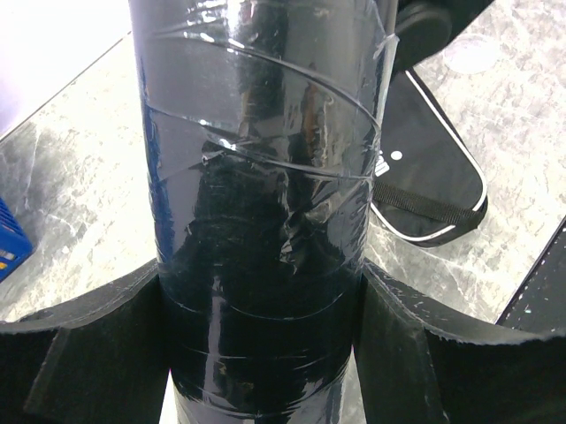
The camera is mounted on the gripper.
the spot at pixel (268, 45) further than 50 mm from cam
True or false?
Answer: True
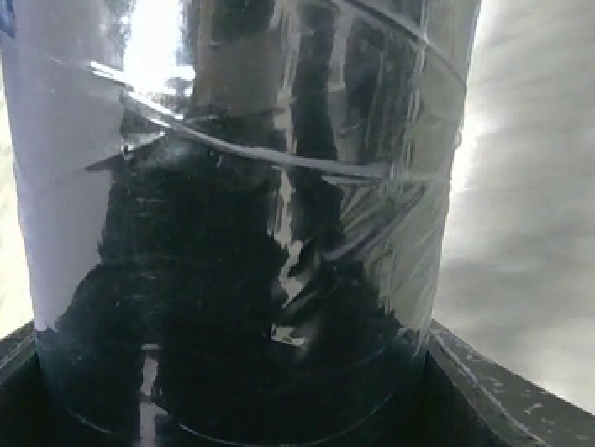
the spot at pixel (148, 125) further than 31 mm from cam
True or false?
Answer: True
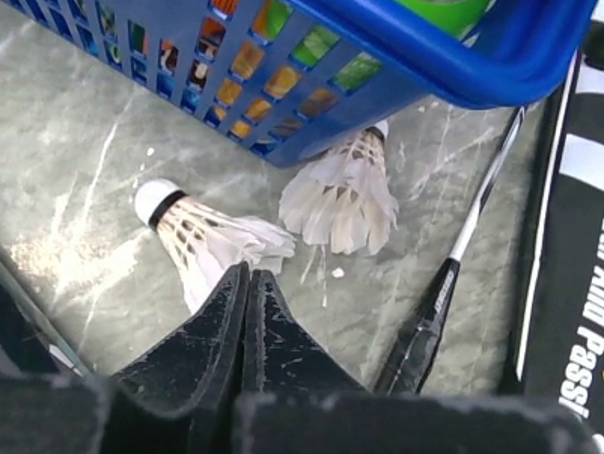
the spot at pixel (137, 89) further than 600 mm from cam
True or false?
Answer: False
